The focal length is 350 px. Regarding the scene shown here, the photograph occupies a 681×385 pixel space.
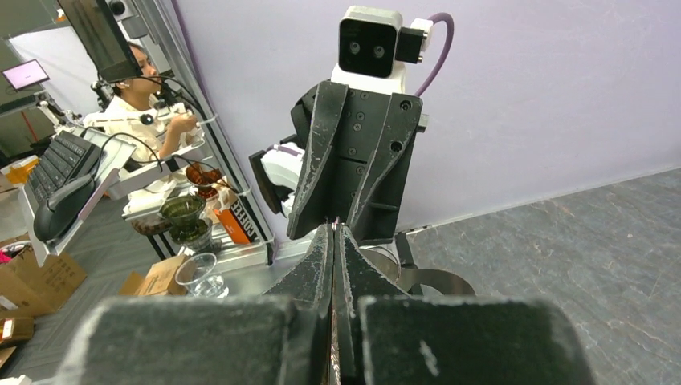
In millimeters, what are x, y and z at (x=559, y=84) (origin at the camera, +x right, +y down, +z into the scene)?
(435, -215, 678)

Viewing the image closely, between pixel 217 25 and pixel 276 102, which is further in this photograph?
pixel 276 102

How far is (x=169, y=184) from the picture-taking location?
1.30m

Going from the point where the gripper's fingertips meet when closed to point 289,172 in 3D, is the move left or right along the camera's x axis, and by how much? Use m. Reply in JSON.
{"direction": "left", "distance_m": 0.071}

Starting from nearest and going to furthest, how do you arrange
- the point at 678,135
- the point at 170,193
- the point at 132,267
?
the point at 678,135
the point at 170,193
the point at 132,267

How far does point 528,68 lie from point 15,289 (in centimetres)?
301.2

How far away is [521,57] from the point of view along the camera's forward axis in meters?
0.65

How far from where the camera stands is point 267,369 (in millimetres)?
31

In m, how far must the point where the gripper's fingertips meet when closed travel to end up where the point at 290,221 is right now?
0.03

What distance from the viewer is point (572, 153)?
0.76 m

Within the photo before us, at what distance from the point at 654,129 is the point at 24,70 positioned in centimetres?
466.9

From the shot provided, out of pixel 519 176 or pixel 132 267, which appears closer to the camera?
pixel 519 176

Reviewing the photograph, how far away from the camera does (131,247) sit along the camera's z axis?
9.118 ft

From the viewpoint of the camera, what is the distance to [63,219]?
1.507 ft

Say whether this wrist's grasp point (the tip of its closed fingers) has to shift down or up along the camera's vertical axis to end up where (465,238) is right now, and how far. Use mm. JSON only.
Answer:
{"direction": "down", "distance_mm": 76}

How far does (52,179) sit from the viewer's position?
1.884ft

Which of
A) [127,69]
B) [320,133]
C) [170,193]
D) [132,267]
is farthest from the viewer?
[132,267]

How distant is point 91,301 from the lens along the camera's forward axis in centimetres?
229.9

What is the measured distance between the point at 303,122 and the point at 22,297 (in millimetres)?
2879

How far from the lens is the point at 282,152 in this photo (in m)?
0.55

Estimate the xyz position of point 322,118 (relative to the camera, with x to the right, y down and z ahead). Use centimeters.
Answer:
(-1.1, -4.9, 22.7)

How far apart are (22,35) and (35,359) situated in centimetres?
307.9

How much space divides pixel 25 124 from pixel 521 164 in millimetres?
5355

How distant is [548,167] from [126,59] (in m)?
0.83

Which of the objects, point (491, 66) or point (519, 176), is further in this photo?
point (519, 176)

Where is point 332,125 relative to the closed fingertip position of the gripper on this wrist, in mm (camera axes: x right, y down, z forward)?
(-2, -62, 76)

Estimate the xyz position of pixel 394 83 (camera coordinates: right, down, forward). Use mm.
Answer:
(41, -81, 254)
